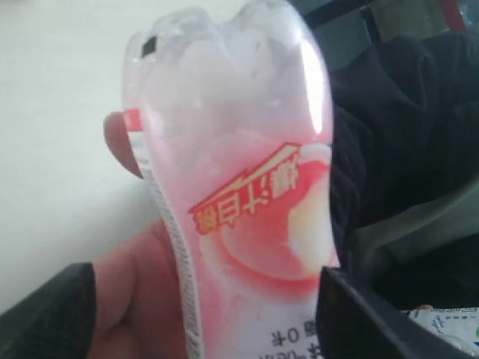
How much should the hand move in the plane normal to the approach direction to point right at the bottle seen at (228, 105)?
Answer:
The gripper should go 0.5 cm right and 5.0 cm up.
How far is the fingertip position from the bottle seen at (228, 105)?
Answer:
Estimated at 5.6 cm.
